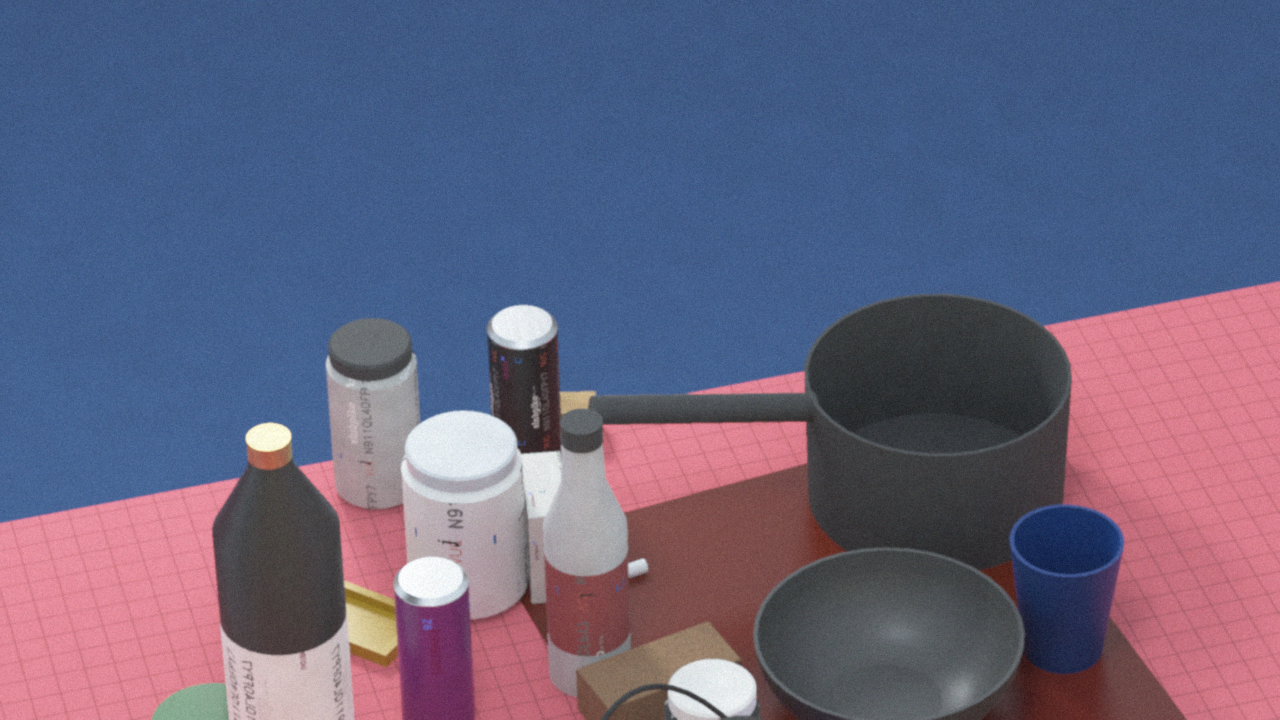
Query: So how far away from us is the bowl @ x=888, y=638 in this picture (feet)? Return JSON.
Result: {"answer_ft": 12.1}
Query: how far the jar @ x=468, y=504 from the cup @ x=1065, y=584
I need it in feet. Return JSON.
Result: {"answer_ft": 1.4}
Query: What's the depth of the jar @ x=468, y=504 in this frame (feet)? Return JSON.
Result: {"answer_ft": 12.0}
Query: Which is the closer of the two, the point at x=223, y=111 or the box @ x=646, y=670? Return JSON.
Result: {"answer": "box @ x=646, y=670"}
